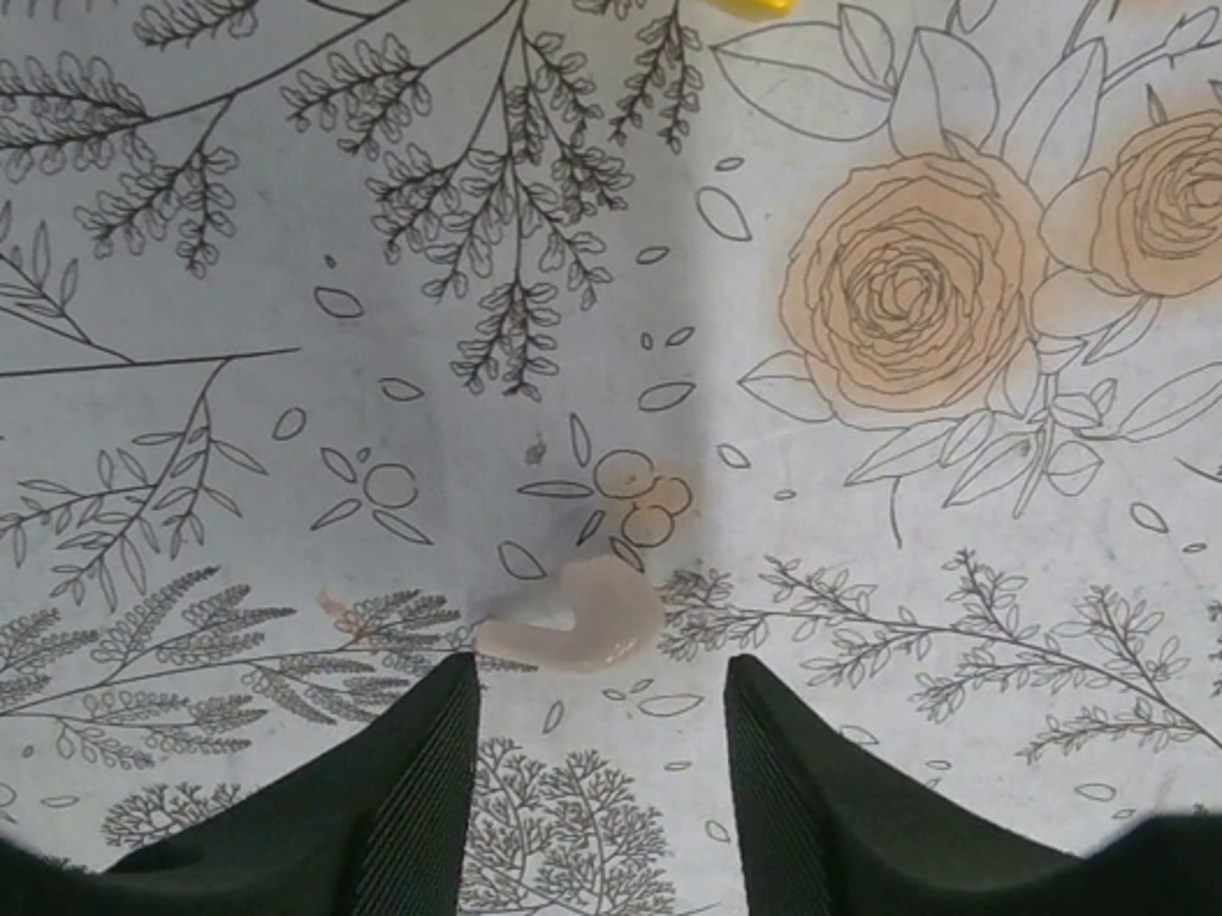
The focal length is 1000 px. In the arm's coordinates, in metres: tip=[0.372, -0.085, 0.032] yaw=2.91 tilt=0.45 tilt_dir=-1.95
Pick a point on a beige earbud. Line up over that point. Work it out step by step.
Beige earbud: pixel (606, 590)
Where the gripper would land: (601, 610)
Gap right in the picture ≈ 0.001 m
Gap up in the picture ≈ 0.003 m
Picture right, in the arm's axes = (cos(yaw), sin(yaw)) = (cos(2.91), sin(2.91)) = (-0.973, 0.230)
Picture up, in the arm's axes = (-sin(yaw), cos(yaw)) = (-0.230, -0.973)
Move = gap right × picture right + gap up × picture up = 0.001 × (-0.973, 0.230) + 0.003 × (-0.230, -0.973) = (-0.002, -0.003) m
New position = tip + move = (0.372, -0.085) + (-0.002, -0.003) = (0.370, -0.088) m
Distance to move = √((-0.002)² + (-0.003)²) = 0.004 m
Lined up to begin with (within 0.02 m)? 0.004 < 0.02, so yes
